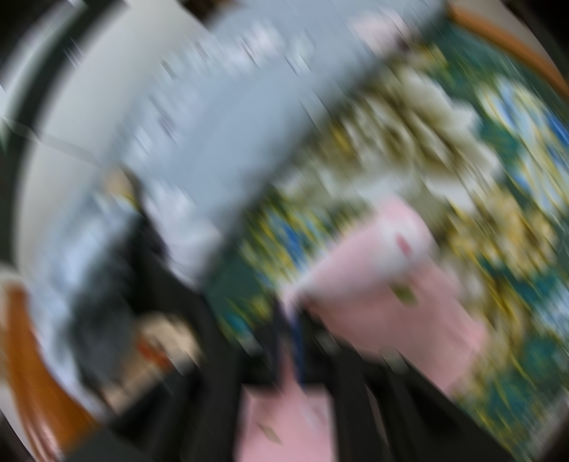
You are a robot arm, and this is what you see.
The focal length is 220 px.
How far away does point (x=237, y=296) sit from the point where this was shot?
approximately 25.7 centimetres

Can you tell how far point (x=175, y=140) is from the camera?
approximately 30.1 centimetres

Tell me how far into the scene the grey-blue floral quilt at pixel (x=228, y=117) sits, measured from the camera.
approximately 23.9 centimetres

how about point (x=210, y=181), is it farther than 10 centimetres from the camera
yes

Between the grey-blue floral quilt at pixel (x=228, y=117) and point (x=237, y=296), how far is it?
approximately 22.6 centimetres

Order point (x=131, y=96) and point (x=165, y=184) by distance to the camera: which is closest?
point (x=165, y=184)

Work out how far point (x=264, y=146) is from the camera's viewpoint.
approximately 21.9 centimetres

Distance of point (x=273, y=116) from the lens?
approximately 21.0 centimetres

